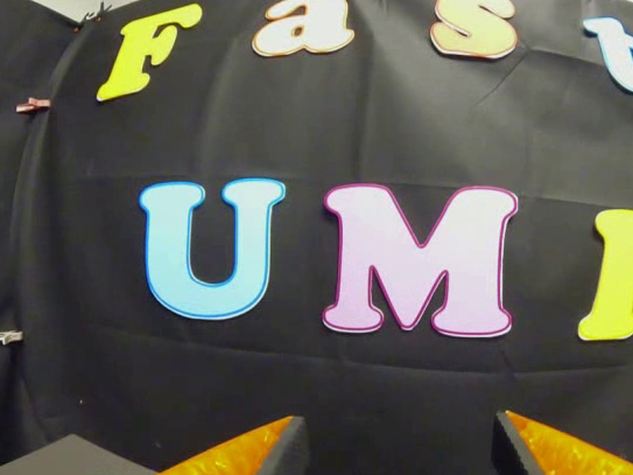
(1) Work out whether the surface at 191,156 or the surface at 599,186 is the more distant one.
Solution: The surface at 191,156
(2) Work out whether the surface at 210,79 or the surface at 499,285 is the more distant one.
Solution: The surface at 210,79
(3) Compute the depth of the surface at 403,144 in camera coordinates.
Solution: 26.5 in
(4) Next, the distance between the surface at 403,144 and the surface at 499,285.
Solution: 13.5 in
(5) How far back from the lens is the surface at 296,302?
Solution: 27.0 in
(6) i need the depth for the surface at 299,134
Solution: 28.5 in
(7) Please compute the straight-line distance between the surface at 299,134 and the surface at 210,79.
Solution: 11.6 in
(8) Give me the direct distance from the surface at 599,186 to the surface at 296,302.
Solution: 25.0 in
